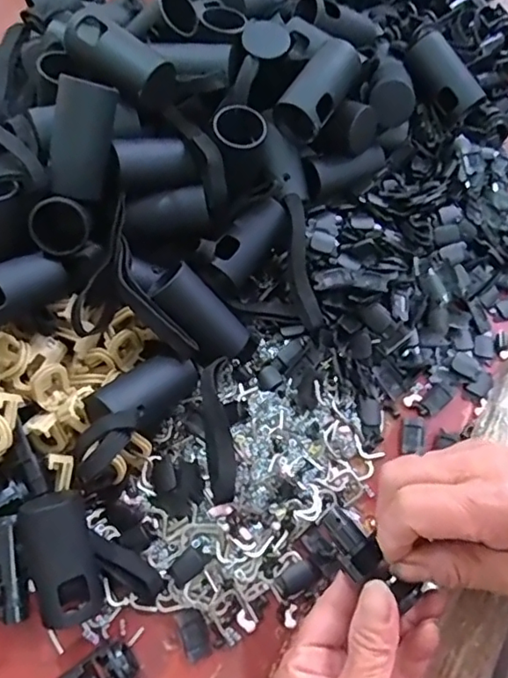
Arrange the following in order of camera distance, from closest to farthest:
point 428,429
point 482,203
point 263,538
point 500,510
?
point 500,510
point 263,538
point 428,429
point 482,203

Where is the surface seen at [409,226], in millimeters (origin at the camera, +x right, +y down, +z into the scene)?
(104, -75, 368)

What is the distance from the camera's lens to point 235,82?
0.344m

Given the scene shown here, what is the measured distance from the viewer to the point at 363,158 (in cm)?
38.6

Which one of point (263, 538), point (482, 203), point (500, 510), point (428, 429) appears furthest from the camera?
point (482, 203)

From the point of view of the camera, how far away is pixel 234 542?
306 mm

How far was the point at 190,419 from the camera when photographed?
33.1cm

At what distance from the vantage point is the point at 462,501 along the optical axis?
22.4cm

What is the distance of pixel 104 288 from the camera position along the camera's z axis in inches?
12.93

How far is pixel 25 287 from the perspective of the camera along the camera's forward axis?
29.9 cm

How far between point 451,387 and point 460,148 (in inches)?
6.93

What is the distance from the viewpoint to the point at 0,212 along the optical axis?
0.310 m

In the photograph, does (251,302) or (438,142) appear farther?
(438,142)

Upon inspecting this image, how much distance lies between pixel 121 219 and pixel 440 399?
0.739ft

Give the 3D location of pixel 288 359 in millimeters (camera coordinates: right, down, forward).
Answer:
(22, 13, 343)

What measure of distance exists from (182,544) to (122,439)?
0.075 m

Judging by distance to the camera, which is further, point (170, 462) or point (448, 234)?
point (448, 234)

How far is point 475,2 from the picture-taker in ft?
1.588

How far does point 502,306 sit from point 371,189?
12.1 cm

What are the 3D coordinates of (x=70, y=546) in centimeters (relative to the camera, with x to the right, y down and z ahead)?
(-9.2, 10.5, 27.8)

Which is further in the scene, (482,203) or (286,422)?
(482,203)

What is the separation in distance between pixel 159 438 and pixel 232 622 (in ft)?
0.362

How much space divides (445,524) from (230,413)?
0.142m
